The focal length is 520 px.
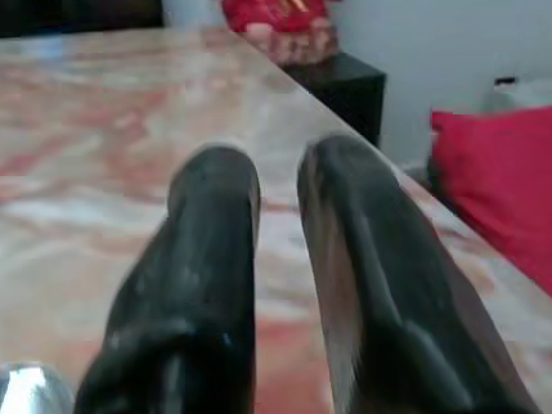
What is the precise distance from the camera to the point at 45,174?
1.076 ft

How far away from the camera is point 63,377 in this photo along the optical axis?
180 millimetres

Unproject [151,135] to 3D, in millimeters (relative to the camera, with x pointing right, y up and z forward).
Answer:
(-92, 52, 384)

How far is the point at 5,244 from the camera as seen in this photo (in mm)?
257

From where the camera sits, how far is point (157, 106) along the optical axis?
1.450ft

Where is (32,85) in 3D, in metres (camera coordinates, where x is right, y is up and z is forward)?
(-0.235, 0.117, 0.503)

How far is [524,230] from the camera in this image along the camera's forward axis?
0.54m

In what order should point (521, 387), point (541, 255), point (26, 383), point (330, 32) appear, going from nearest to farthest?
1. point (521, 387)
2. point (26, 383)
3. point (541, 255)
4. point (330, 32)

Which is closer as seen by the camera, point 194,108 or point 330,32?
point 194,108

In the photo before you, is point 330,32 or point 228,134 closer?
point 228,134

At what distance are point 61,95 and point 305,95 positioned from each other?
22.0 centimetres

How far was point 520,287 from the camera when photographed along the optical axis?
236 mm

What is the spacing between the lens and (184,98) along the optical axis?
459 mm

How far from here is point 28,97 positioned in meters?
0.47

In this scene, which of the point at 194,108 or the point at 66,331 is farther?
the point at 194,108

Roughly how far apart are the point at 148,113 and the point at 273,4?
719mm

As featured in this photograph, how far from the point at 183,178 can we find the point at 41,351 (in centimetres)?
13.5

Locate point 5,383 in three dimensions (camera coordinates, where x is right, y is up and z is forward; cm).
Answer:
(-7.9, -5.2, 14.7)

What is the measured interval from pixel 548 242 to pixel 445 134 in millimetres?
185

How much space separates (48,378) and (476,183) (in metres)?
0.54

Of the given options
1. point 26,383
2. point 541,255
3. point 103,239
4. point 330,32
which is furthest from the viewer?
point 330,32

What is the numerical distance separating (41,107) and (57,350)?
311 millimetres

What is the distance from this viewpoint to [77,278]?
9.16 inches
